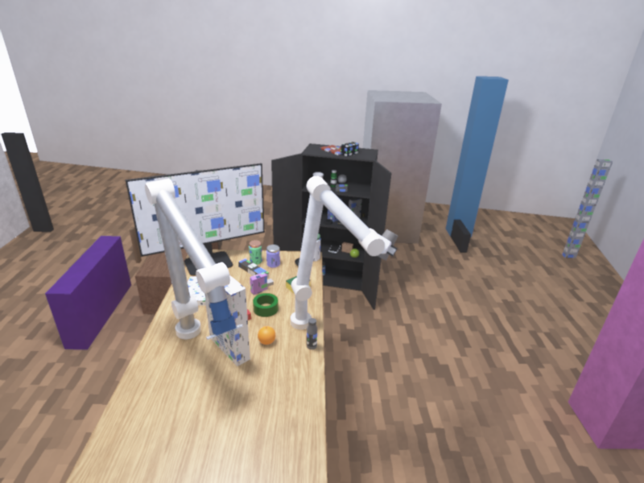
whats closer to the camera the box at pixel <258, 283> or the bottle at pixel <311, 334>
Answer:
The bottle
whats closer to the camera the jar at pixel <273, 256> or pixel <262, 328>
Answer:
Pixel <262, 328>
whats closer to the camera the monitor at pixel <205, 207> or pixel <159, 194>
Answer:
Pixel <159, 194>
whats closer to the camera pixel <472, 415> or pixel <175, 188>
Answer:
Pixel <175, 188>
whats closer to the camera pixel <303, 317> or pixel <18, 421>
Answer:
Pixel <303, 317>
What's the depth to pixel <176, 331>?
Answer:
~163 centimeters
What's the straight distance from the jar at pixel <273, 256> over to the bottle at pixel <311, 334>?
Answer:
~61 centimeters
